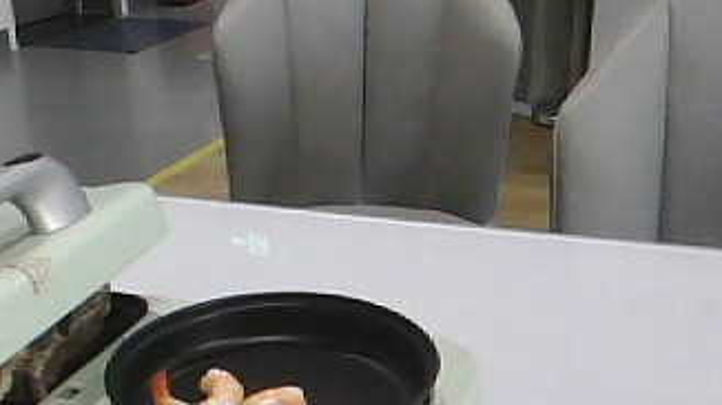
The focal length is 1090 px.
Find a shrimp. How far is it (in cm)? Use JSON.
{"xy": [222, 390], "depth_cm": 54.0}
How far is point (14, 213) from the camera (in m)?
0.614
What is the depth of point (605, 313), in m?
0.772
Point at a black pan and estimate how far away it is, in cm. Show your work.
Pixel: (364, 359)
Opposite edges: (107, 383), (432, 383)
Apparent size = 432 − 107 = 325 px
Real size ≈ 15.8 cm
Depth = focal length × real size ÷ apparent size = 1090 × 15.8 ÷ 325 = 53.0 cm
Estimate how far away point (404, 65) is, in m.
1.783
